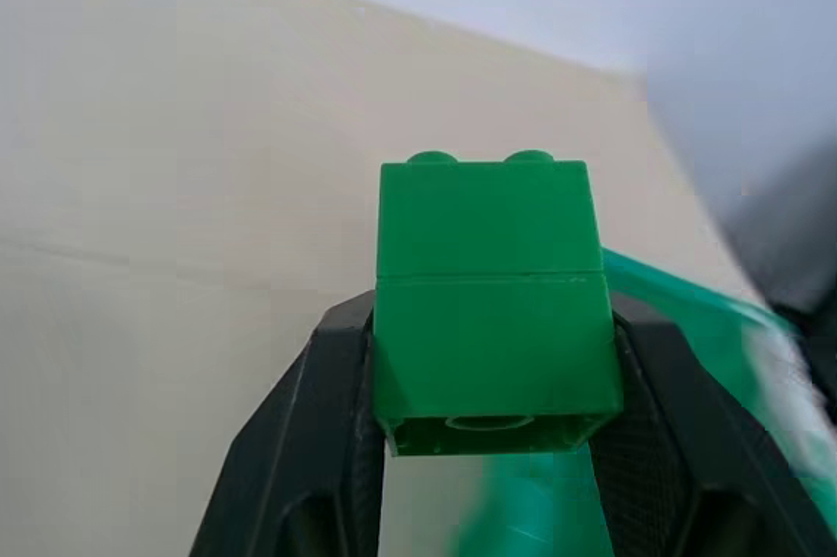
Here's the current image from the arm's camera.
- Measured side to side, is the green block seen at (489, 309) larger than 2 centimetres? Write 1 for yes and 0 for no.
= 1
